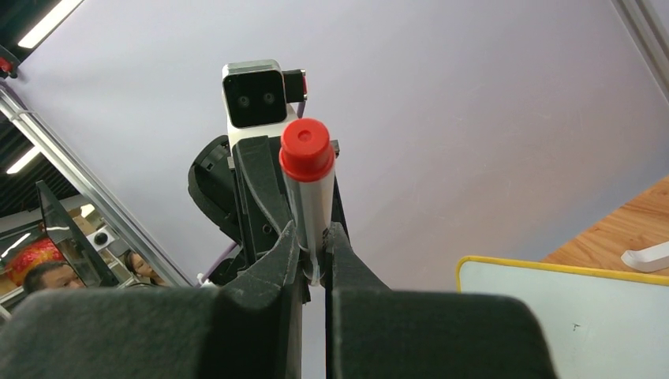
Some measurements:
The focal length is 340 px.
measured depth of pixel 219,171 ... 304 mm
pixel 233,223 to pixel 203,89 dist ... 439 mm
pixel 219,171 → pixel 194,275 length ... 524 mm
depth to pixel 233,223 ... 324 mm
pixel 212,25 depth from viewpoint ... 640 mm
estimated depth of pixel 551,204 ... 698 mm
